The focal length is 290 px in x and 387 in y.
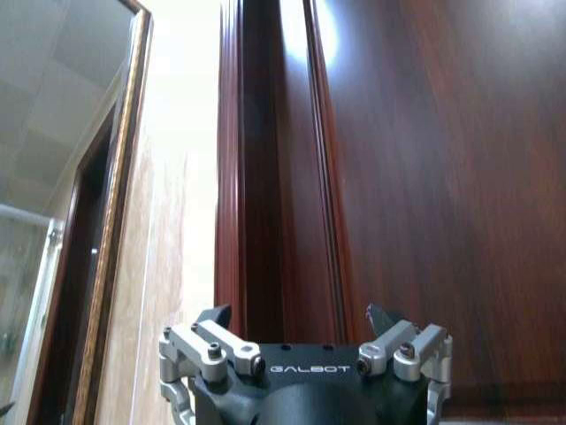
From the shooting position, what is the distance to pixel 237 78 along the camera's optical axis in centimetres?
68.3

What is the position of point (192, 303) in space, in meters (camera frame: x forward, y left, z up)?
(0.662, 0.217, -0.147)

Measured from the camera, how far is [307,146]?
63.1 cm

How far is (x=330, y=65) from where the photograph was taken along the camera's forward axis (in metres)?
0.636

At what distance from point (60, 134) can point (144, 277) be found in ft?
3.071

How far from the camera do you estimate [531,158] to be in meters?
0.351

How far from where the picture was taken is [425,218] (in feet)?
1.396

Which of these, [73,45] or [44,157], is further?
[44,157]

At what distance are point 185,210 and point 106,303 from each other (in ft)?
0.864

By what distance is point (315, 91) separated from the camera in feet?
2.143

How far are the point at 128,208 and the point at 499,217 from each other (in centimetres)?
86.5

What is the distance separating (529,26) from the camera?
38.3 centimetres

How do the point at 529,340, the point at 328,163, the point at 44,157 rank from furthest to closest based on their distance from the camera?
the point at 44,157, the point at 328,163, the point at 529,340

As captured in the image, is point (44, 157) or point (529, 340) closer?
point (529, 340)

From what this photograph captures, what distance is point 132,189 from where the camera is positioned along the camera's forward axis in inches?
32.87

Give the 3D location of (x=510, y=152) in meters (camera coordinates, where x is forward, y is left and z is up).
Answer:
(0.368, -0.287, 0.062)

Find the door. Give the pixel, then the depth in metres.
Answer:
(424,177), 0.438 metres

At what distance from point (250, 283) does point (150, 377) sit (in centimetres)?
39.1
